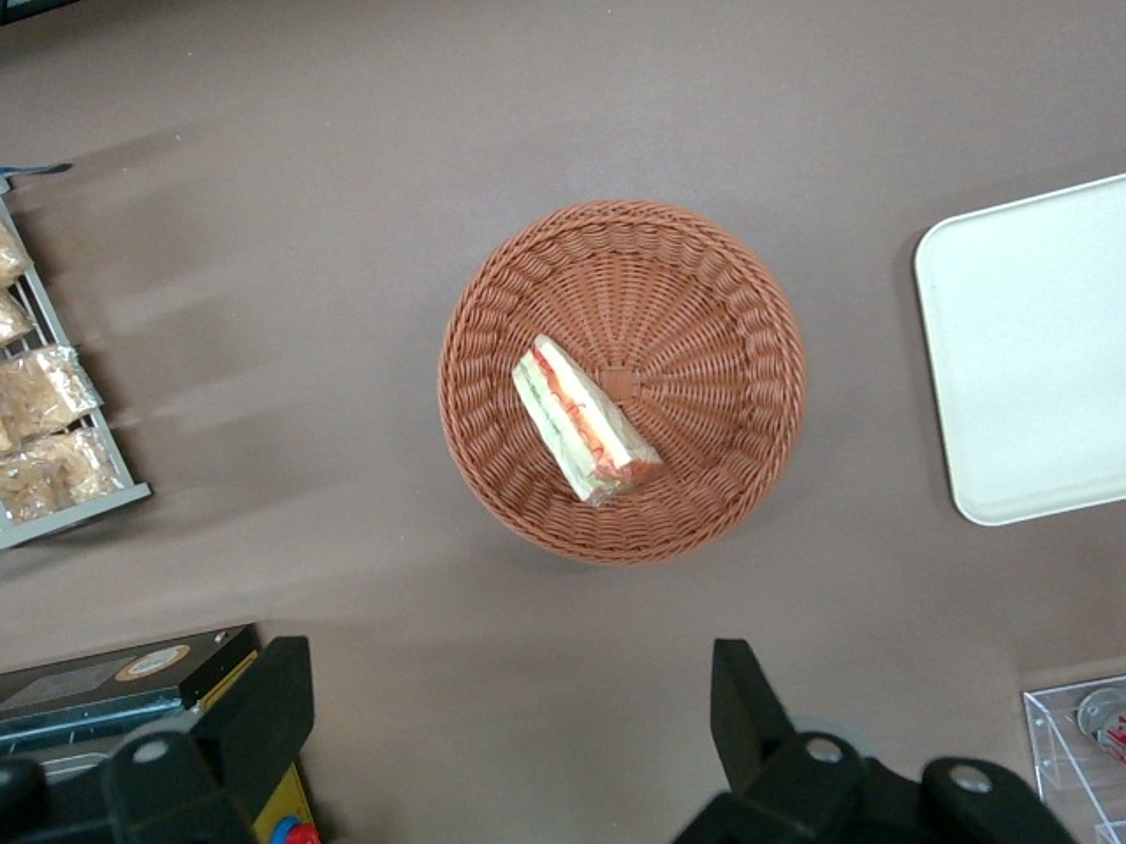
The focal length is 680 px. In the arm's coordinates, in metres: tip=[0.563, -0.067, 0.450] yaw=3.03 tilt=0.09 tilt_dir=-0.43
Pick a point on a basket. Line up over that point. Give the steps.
Basket: pixel (621, 380)
Spot straight below the gripper: (589, 439)
Error right in the picture ≈ 0.023 m
Error up in the picture ≈ 0.037 m
Picture right, in the arm's axes = (cos(yaw), sin(yaw)) = (cos(3.03), sin(3.03)) = (-0.994, 0.111)
Picture up, in the arm's axes = (-sin(yaw), cos(yaw)) = (-0.111, -0.994)
Move = error right × picture right + error up × picture up = 0.023 × (-0.994, 0.111) + 0.037 × (-0.111, -0.994) = (-0.027, -0.034) m
Goal = tip + move = (0.563, -0.067) + (-0.027, -0.034) = (0.536, -0.101) m
Length of the move = √((-0.027)² + (-0.034)²) = 0.043 m
Lined up already (within 0.02 m)? 0.043 ≥ 0.02, so no
